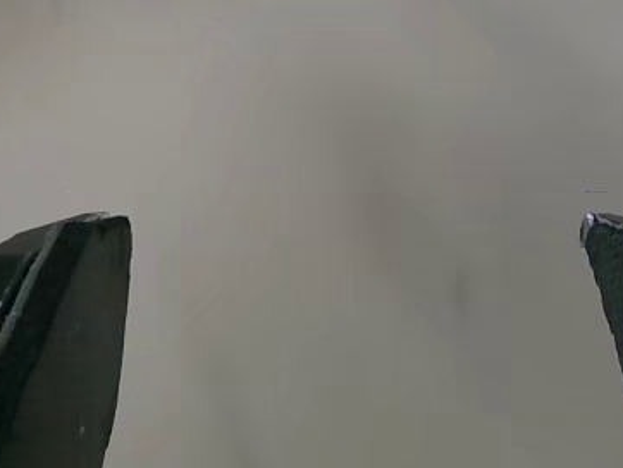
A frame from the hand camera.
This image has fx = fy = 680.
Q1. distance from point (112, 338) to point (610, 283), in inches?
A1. Around 2.8 inches.

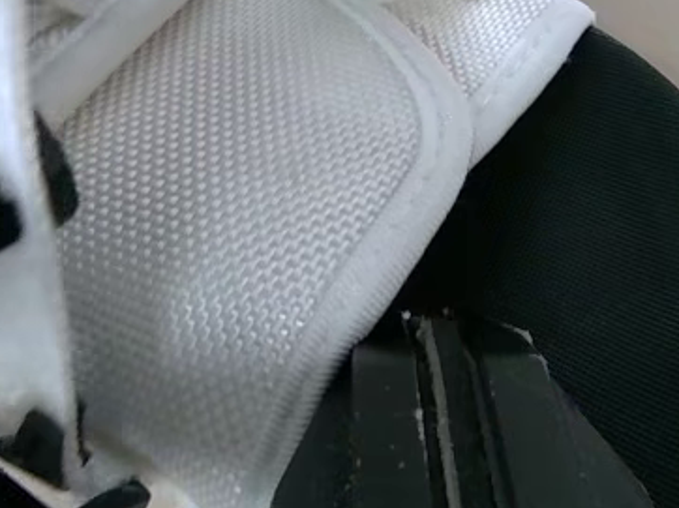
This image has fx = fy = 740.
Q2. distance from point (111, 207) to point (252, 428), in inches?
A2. Around 1.2 inches.

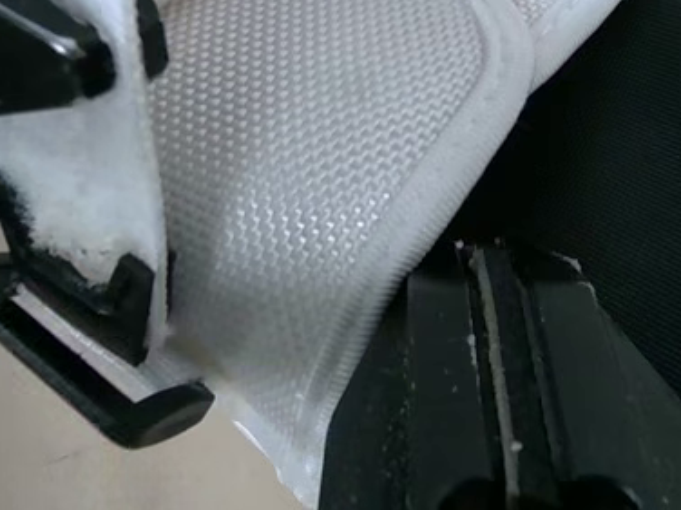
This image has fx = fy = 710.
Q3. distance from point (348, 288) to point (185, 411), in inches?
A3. Around 1.1 inches.

